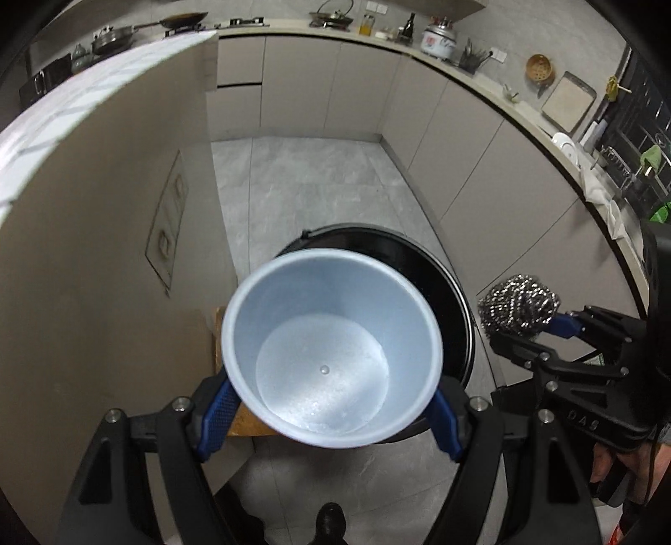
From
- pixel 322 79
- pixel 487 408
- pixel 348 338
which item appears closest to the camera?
pixel 487 408

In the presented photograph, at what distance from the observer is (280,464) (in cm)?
68.9

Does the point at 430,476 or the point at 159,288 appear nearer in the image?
the point at 159,288

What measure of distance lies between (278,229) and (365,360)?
1097mm

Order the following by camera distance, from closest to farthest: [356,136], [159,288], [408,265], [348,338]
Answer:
[348,338], [159,288], [408,265], [356,136]

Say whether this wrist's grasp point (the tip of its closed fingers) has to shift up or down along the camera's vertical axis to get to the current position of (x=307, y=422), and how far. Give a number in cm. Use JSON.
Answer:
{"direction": "down", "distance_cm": 2.8}

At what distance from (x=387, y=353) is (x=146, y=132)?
0.275m

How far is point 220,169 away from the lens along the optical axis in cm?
131.6

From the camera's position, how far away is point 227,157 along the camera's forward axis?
1377 millimetres

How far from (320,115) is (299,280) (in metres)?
1.757

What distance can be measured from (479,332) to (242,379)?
1.249m

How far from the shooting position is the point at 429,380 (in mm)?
86

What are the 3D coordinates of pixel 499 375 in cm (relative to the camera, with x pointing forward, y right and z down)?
(91.4, 77.7, 40.2)

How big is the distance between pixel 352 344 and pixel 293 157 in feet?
5.204

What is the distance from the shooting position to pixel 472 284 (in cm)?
107.2

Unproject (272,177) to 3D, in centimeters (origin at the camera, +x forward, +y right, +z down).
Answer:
(133.3, -30.9, -60.7)

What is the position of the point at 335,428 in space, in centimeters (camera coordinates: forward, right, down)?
(10.5, 0.4, 6.6)

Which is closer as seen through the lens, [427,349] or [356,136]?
[427,349]

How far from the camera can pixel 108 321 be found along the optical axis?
0.126 m

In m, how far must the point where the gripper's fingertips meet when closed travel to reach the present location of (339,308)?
0.024

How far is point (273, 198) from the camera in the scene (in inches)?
49.26

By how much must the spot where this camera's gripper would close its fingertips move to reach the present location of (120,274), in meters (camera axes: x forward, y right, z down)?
(0.018, -0.157, -0.043)

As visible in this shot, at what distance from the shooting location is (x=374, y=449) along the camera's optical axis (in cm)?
76.1

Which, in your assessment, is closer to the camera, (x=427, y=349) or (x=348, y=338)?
(x=427, y=349)

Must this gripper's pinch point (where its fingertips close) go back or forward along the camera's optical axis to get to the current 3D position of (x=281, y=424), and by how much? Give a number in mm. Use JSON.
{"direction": "back", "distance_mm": 57}

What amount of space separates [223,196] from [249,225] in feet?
0.868

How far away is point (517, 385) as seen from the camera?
2.597 feet
